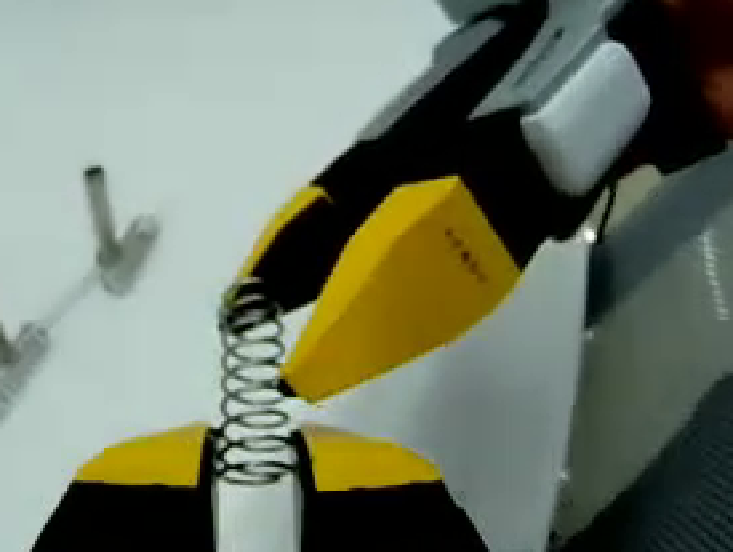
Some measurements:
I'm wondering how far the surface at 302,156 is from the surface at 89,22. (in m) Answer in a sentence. In the real scene, the surface at 89,22 and the surface at 302,156 are separated by 0.349 m, point to point.
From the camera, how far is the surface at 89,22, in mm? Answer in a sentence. In camera coordinates, the surface at 89,22 has a depth of 518 mm.
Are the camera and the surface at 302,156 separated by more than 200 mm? yes
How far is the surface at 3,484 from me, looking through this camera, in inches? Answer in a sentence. The surface at 3,484 has a depth from the camera of 7.3 in.
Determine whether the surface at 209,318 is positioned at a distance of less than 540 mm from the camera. yes
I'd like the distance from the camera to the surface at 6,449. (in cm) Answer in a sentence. The z-distance from the camera to the surface at 6,449 is 19.6 cm.
